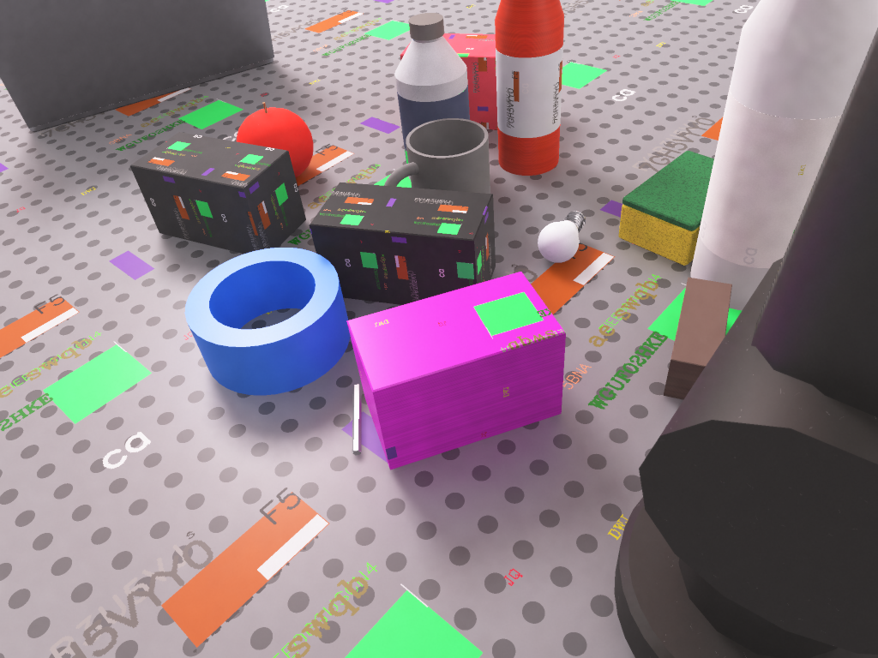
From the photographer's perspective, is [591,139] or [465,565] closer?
[465,565]

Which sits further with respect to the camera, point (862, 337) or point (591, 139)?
point (591, 139)

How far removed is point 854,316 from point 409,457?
0.936 feet

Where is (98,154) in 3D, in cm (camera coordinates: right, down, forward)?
(-38.9, -19.9, 77.5)

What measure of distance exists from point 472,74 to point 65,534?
0.549 meters

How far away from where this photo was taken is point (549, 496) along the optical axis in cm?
39.9

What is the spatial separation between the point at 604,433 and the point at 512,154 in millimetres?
326

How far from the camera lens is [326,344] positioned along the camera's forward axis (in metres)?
0.477

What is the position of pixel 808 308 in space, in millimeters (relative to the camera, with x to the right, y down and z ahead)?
(104, -6, 191)

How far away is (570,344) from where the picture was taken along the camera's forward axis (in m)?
0.489

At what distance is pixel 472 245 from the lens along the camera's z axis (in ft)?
1.563

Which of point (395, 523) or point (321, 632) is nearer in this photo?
point (321, 632)

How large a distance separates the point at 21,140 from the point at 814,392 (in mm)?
907

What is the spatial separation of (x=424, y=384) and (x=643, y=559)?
0.144m

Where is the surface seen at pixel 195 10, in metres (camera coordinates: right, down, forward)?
(-0.295, -0.386, 0.824)

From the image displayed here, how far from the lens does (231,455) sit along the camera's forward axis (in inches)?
17.38

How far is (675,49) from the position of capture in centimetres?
85.4

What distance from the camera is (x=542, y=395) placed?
0.424 meters

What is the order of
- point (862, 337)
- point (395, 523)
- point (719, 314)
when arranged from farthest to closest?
point (719, 314)
point (395, 523)
point (862, 337)

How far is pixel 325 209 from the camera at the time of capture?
0.518 m

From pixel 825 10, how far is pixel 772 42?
28 millimetres

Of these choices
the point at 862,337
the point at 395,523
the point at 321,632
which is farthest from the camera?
the point at 395,523

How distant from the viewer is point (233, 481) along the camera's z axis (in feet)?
1.399
